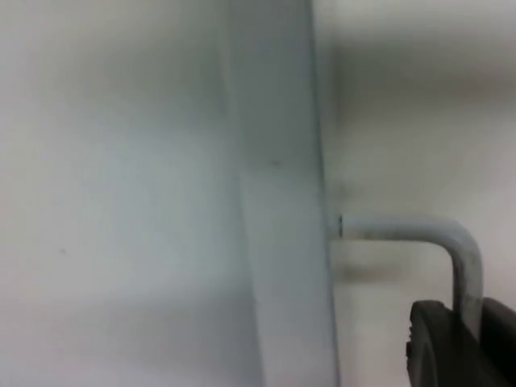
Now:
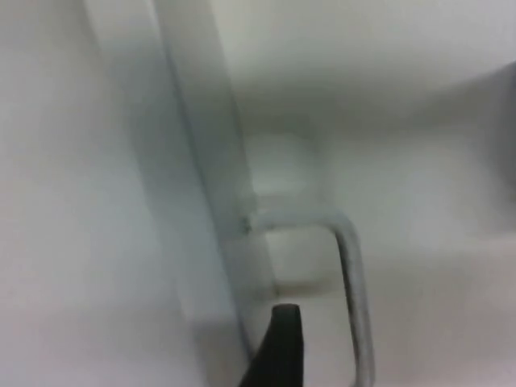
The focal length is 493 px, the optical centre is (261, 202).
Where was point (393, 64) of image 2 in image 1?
out of view
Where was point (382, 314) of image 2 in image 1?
hidden
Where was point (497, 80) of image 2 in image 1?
out of view
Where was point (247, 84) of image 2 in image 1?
[331, 21]
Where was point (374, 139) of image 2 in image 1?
[483, 95]
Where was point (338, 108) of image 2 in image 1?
[442, 55]
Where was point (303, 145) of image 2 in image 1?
[392, 99]
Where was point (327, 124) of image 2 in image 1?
[426, 74]
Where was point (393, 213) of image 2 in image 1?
[494, 187]
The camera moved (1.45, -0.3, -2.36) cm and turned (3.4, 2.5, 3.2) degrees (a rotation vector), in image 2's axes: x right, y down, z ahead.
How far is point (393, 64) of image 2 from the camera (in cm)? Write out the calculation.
Match in image 1: out of view, so can't triangulate
Depth by eye ≈ 14.8 cm
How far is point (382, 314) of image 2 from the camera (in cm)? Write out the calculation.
Match in image 1: hidden, so can't triangulate
Depth by eye ≈ 17.7 cm
